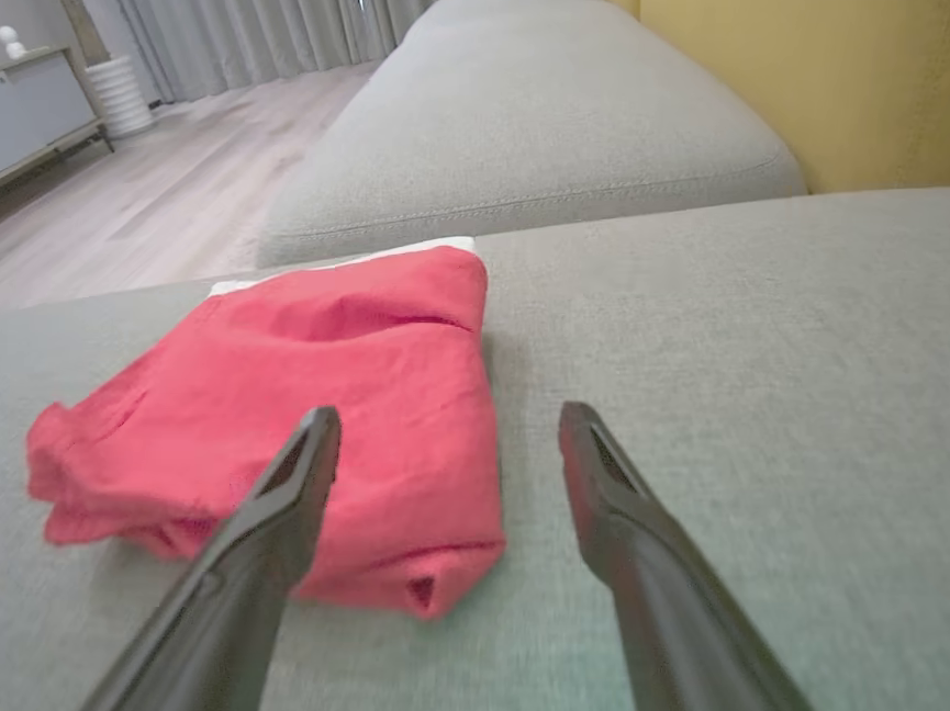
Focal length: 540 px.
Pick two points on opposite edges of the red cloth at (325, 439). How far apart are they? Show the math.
True span ≈ 15.6 cm
Edges: (29, 460), (495, 428)
Span in pixels = √((495 - 29)² + (460 - 428)²) = 467 px
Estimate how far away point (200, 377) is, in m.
0.206
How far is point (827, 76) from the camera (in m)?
0.474
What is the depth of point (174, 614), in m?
0.063
